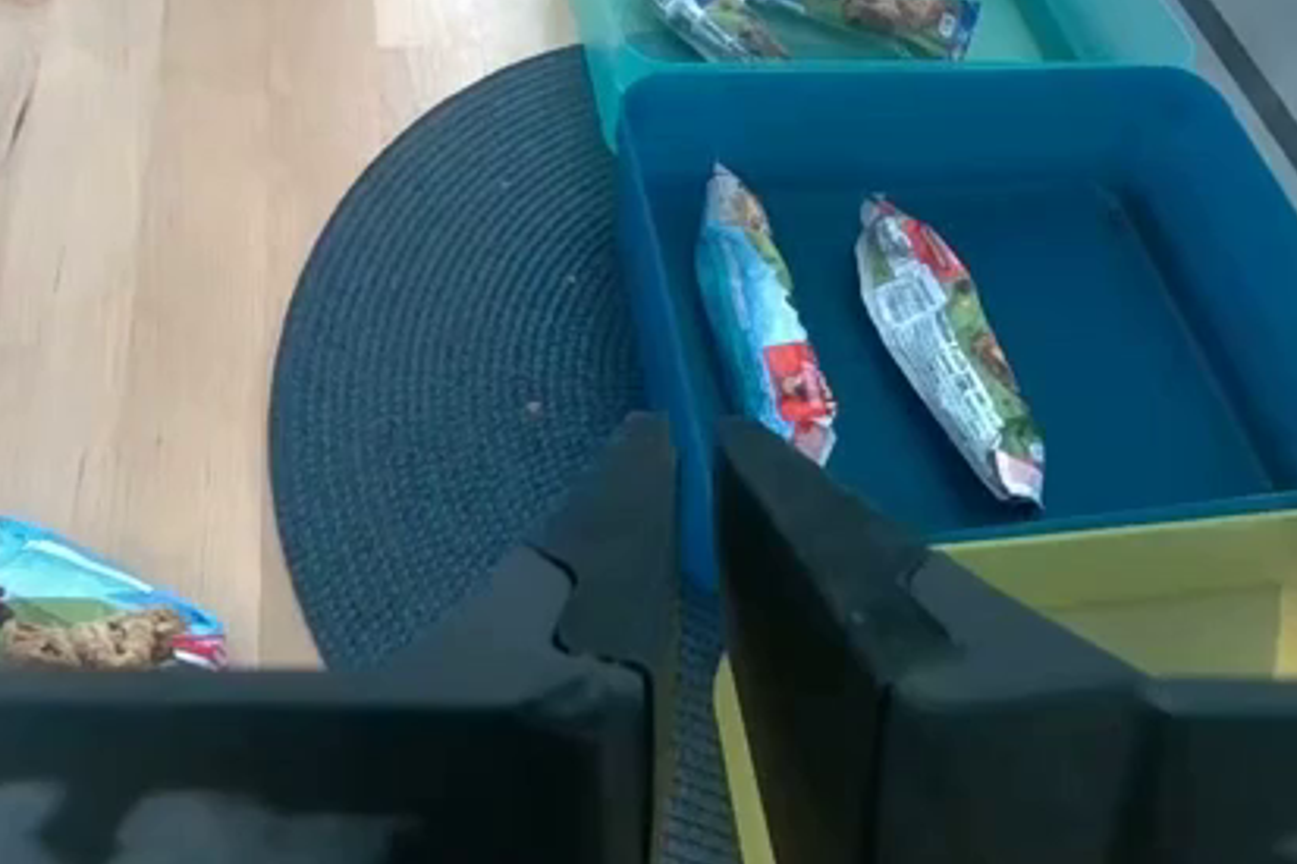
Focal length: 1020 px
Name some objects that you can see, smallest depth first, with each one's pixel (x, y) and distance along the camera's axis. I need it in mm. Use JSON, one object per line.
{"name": "snack bar wrapper", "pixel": [767, 356], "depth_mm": 373}
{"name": "snack bar wrapper", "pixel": [921, 300], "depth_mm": 398}

